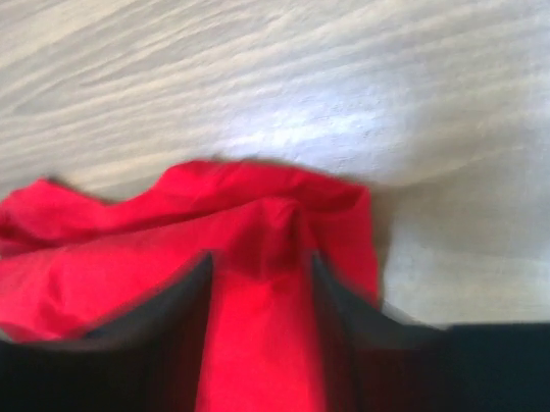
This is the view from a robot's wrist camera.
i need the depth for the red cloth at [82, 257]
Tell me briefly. 212 millimeters or so.
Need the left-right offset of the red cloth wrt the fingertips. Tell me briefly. Should be 97 millimeters left.
